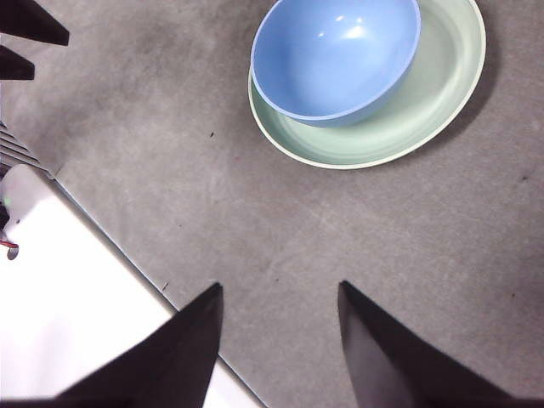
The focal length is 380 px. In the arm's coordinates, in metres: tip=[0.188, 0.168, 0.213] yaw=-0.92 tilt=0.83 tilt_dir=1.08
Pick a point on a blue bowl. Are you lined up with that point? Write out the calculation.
Blue bowl: pixel (331, 59)
Where the gripper would land if it went straight down: (382, 326)
Error right in the image ≈ -0.023 m
Error up in the image ≈ 0.230 m
Image right, in the arm's axes = (cos(yaw), sin(yaw)) = (cos(-0.92), sin(-0.92)) = (0.606, -0.796)
Image up, in the arm's axes = (-sin(yaw), cos(yaw)) = (0.796, 0.606)
Move = error right * image right + error up * image up = -0.023 * (0.606, -0.796) + 0.230 * (0.796, 0.606) = (0.169, 0.158) m
Target = tip + move = (0.188, 0.168) + (0.169, 0.158) = (0.357, 0.326) m
Distance to move = sqrt(0.169^2 + 0.158^2) = 0.231 m
Lined up (within 0.02 m)? 0.231 >= 0.02, so no
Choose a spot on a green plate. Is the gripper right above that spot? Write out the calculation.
Green plate: pixel (439, 85)
Where the gripper would land if it went straight down: (382, 326)
Error right in the image ≈ 0.062 m
Error up in the image ≈ 0.185 m
Image right, in the arm's axes = (cos(yaw), sin(yaw)) = (cos(-0.92), sin(-0.92)) = (0.606, -0.796)
Image up, in the arm's axes = (-sin(yaw), cos(yaw)) = (0.796, 0.606)
Move = error right * image right + error up * image up = 0.062 * (0.606, -0.796) + 0.185 * (0.796, 0.606) = (0.185, 0.063) m
Target = tip + move = (0.188, 0.168) + (0.185, 0.063) = (0.373, 0.231) m
Distance to move = sqrt(0.185^2 + 0.063^2) = 0.195 m
Lined up (within 0.02 m)? 0.195 >= 0.02, so no
